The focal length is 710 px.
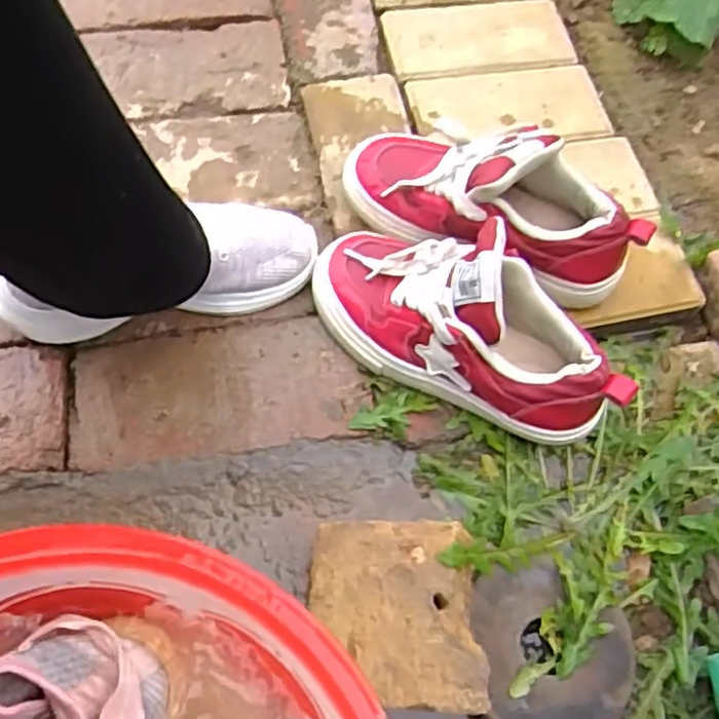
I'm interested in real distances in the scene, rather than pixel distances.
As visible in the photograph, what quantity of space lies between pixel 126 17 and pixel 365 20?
0.24 m

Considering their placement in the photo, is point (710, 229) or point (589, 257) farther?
point (710, 229)

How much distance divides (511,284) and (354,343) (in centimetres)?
13.0

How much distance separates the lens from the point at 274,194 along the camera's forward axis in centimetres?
64.7

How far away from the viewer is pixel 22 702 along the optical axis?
388 mm

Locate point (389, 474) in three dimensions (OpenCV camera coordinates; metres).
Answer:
(0.023, 0.088, 0.540)

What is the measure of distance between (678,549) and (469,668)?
0.19 m

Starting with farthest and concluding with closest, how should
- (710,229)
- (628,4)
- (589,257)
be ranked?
1. (628,4)
2. (710,229)
3. (589,257)

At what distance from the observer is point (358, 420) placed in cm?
54.9

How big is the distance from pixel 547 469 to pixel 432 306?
0.546 feet

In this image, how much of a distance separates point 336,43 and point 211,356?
13.94 inches

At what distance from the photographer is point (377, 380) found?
565 millimetres

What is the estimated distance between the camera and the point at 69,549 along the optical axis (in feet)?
1.29

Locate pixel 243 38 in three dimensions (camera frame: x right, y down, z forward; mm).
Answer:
(-116, -321, 707)

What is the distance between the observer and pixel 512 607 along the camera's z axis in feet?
1.60

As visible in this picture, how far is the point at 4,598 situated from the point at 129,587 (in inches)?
2.75

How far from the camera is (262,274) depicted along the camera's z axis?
0.57m

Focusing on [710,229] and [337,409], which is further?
[710,229]

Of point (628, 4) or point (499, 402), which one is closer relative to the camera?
point (499, 402)

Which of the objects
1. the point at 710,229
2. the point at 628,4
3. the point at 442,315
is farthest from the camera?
the point at 628,4

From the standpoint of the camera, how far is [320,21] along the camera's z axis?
709 mm

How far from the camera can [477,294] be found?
1.561 ft

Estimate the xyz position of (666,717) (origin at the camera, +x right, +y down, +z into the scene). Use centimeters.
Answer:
(21.1, 24.6, 48.6)
